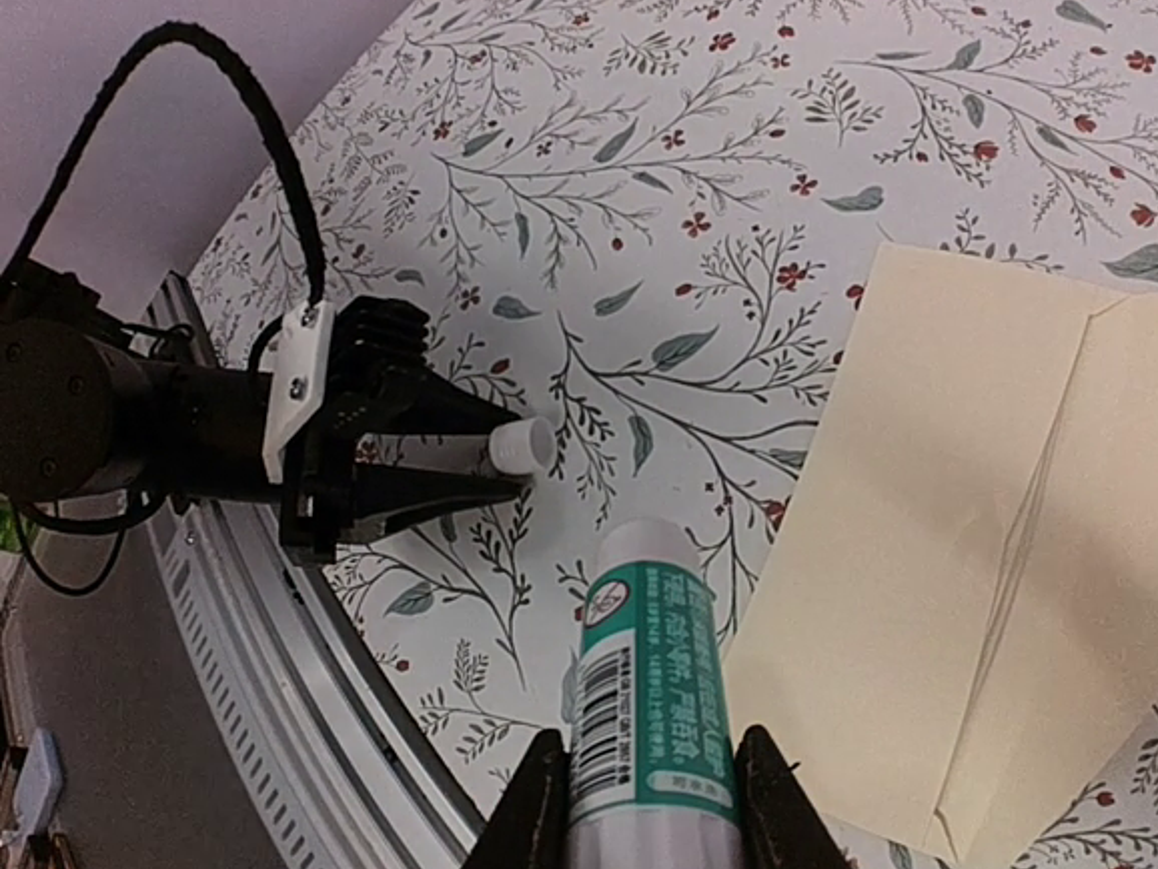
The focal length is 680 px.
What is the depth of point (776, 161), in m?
0.314
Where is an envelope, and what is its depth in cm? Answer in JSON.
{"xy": [994, 575], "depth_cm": 21.1}
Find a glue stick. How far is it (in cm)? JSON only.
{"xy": [652, 761], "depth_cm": 7.4}
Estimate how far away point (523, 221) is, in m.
0.371
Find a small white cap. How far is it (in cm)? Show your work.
Position in the image: (523, 445)
Edges: (489, 446), (553, 446)
Apparent size = 553 - 489 = 64 px
True size ~ 2.8 cm
Depth = focal length * true size / apparent size = 680 * 2.8 / 64 = 29.7 cm
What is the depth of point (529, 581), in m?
0.288
